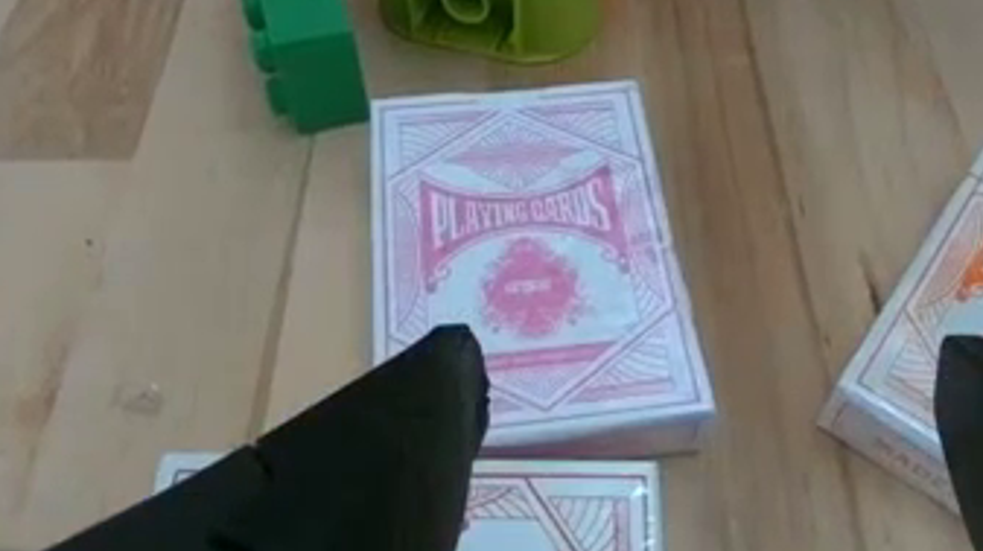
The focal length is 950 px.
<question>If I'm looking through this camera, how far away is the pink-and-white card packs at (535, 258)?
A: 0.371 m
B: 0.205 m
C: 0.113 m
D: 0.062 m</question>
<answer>B</answer>
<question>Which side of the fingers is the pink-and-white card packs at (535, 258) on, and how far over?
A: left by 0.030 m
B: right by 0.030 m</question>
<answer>A</answer>
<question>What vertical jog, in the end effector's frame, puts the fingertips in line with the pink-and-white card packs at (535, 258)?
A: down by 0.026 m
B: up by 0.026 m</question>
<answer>A</answer>
